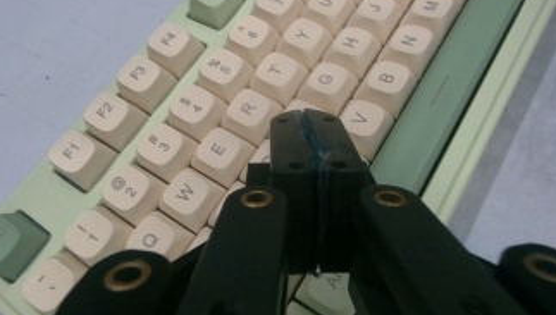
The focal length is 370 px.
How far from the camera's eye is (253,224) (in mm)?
70

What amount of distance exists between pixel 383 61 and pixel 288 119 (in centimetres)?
5.1

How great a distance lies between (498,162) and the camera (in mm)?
140

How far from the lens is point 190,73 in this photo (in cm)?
15.3

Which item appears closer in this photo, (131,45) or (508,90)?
(508,90)

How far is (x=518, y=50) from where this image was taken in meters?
0.138

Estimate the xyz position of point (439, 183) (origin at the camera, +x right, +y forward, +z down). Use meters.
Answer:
(0.053, 0.120, 0.008)

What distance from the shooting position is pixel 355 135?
4.89 inches

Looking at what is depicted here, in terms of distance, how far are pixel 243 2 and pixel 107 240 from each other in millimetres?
112

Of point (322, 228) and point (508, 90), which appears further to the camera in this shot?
point (508, 90)

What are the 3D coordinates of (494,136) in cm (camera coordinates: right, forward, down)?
(8.5, 14.5, -0.8)

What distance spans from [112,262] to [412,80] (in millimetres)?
112

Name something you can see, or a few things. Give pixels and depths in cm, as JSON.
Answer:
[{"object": "keyboard", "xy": [245, 90], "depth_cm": 14.0}]

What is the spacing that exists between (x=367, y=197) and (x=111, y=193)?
0.296 ft

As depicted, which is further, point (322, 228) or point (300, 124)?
point (300, 124)

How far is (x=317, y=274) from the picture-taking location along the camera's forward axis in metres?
0.090

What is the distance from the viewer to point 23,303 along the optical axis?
12.3 cm

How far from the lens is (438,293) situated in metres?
0.054
